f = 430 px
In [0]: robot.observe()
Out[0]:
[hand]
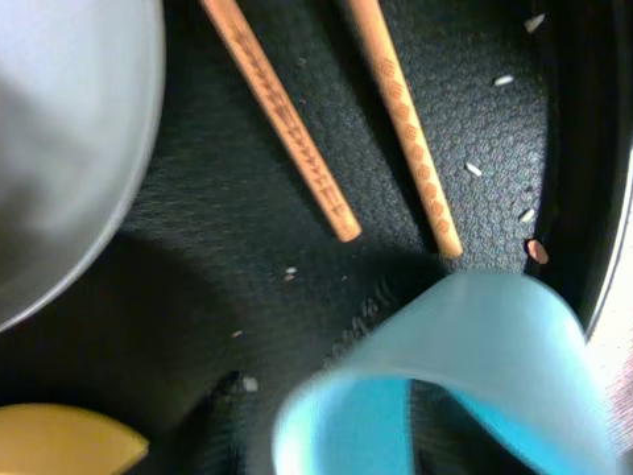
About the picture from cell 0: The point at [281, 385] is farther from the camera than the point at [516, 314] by 0.04 m.
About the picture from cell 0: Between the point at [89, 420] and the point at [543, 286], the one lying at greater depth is the point at [543, 286].
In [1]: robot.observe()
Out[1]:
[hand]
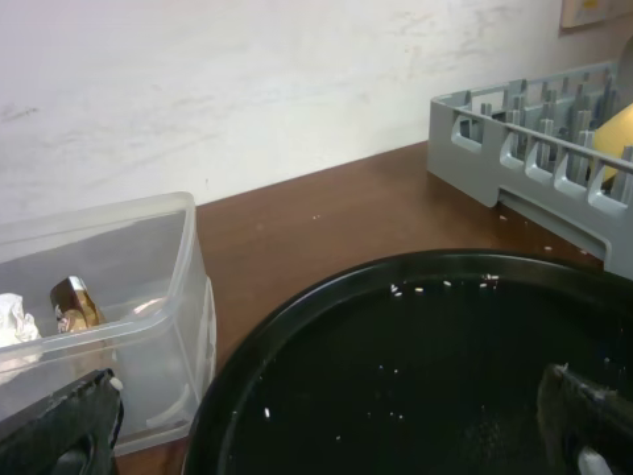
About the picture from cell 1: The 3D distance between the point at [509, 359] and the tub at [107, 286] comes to 0.36 m.
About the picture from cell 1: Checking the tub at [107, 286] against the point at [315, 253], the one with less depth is the tub at [107, 286].
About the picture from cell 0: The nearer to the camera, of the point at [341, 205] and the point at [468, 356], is the point at [468, 356].
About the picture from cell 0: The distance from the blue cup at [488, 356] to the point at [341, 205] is 0.07 m.
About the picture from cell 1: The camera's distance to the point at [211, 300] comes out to 0.40 m.
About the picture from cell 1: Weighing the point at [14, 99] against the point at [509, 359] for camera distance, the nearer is the point at [509, 359].
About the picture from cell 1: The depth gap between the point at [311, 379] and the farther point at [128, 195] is 0.27 m.
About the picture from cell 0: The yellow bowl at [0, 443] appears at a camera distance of 0.12 m.
